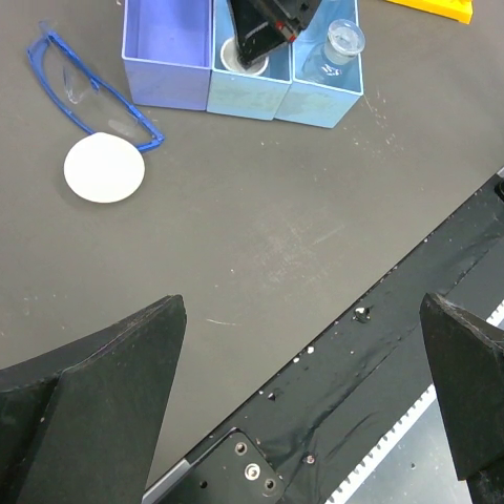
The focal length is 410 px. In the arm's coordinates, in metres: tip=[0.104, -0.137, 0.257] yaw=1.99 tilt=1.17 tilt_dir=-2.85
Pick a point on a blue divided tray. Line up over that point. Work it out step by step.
Blue divided tray: at (165, 32)
Where the gripper would land: (225, 345)
Offset right in the image ≈ -0.082 m
Offset up in the image ≈ 0.323 m
Image right, in the arm's axes = (cos(yaw), sin(yaw)) = (cos(1.99), sin(1.99)) = (-0.407, 0.913)
Image up, in the arm's axes = (-sin(yaw), cos(yaw)) = (-0.913, -0.407)
Move = offset right · image right + offset up · image up = -0.082 · (-0.407, 0.913) + 0.323 · (-0.913, -0.407) = (-0.262, -0.206) m
Target = tip + move = (0.104, -0.137) + (-0.262, -0.206) = (-0.158, -0.343) m
Length of the move = √((-0.262)² + (-0.206)²) = 0.333 m
Lined up before moving (within 0.02 m)? 0.333 ≥ 0.02, so no
